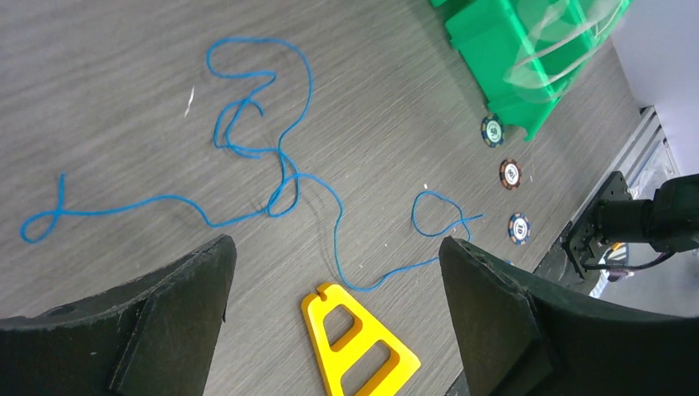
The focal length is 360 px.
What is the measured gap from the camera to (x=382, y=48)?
0.37 m

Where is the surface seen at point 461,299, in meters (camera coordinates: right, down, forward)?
(0.039, 0.035, 0.124)

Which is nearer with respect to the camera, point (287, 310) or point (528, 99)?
point (287, 310)

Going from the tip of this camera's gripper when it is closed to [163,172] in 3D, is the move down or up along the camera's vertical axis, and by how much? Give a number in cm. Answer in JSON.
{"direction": "up", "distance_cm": 3.8}

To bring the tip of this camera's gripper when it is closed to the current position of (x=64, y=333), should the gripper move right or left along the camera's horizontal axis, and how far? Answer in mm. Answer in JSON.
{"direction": "left", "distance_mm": 42}

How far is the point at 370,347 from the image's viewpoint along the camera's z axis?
13.24 inches

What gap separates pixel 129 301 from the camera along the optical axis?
78mm

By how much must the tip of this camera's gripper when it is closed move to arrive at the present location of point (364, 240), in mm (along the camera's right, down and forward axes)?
(18, 22, 194)

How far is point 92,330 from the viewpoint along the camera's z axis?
0.203 feet

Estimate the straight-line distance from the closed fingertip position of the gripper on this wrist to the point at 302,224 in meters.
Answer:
0.17

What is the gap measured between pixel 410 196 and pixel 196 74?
22.7 cm

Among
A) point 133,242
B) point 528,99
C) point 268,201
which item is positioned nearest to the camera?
point 133,242

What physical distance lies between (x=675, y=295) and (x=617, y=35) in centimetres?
49.7

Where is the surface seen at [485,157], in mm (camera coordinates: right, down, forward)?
(167, -51, 436)

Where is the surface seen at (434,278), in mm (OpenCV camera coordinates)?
(91, 85, 382)

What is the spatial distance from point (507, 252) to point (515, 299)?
392 mm

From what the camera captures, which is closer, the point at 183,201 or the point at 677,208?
the point at 183,201

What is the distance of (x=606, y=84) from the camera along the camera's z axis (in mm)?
599

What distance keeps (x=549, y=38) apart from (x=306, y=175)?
0.35m

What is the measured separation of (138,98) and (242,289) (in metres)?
0.16

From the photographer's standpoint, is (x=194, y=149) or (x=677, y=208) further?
(x=677, y=208)

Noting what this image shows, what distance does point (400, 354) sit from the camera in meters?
0.33

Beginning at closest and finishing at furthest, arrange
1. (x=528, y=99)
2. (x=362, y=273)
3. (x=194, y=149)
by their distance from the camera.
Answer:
(x=194, y=149)
(x=362, y=273)
(x=528, y=99)

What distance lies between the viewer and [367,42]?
14.23 inches

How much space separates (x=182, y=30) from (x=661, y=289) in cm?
83.8

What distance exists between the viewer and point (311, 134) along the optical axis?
32.3cm

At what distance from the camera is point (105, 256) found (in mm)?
241
